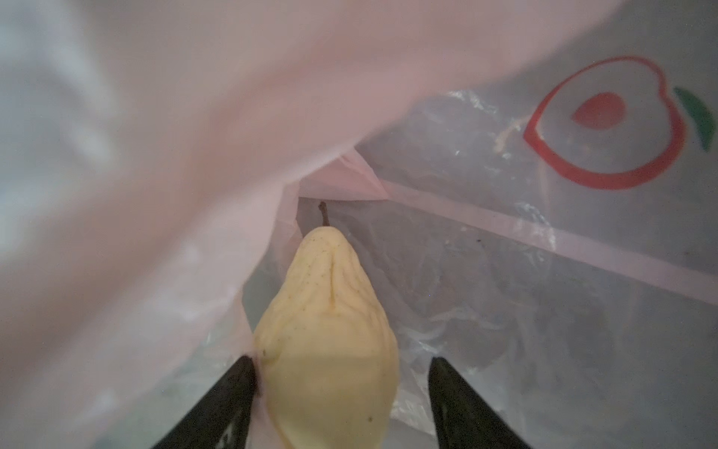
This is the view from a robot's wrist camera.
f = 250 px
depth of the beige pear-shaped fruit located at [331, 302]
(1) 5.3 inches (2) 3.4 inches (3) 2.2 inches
2
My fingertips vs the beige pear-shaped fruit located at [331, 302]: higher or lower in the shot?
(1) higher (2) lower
2
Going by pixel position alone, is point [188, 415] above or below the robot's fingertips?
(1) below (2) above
1
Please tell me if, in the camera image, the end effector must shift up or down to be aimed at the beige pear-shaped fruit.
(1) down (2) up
2
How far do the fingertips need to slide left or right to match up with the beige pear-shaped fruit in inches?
left: 0.2 inches
